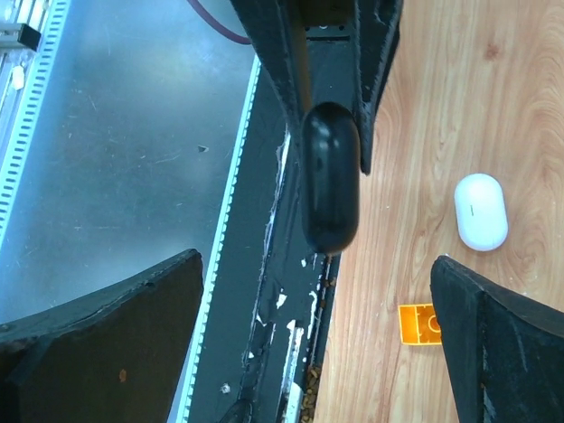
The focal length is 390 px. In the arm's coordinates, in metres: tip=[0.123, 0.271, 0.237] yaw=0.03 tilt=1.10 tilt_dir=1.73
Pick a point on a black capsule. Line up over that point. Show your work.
Black capsule: at (329, 190)
Where the gripper would land: (389, 281)
Gap right in the picture: about 0.005 m, after correcting for the viewing angle (in raw pixels, the point is left of the landing spot)
Gap up in the picture: about 0.028 m
Picture right, in the arm's axes = (cos(yaw), sin(yaw)) = (cos(0.03), sin(0.03)) = (1.000, 0.030)
Picture up, in the arm's axes = (-sin(yaw), cos(yaw)) = (-0.030, 1.000)
Move = gap right * picture right + gap up * picture up = 0.005 * (1.000, 0.030) + 0.028 * (-0.030, 1.000) = (0.004, 0.028) m
Target = tip + move = (0.123, 0.271) + (0.004, 0.028) = (0.127, 0.299) m
Distance to move = sqrt(0.004^2 + 0.028^2) = 0.028 m
Lined up already (within 0.02 m)? 0.028 >= 0.02, so no
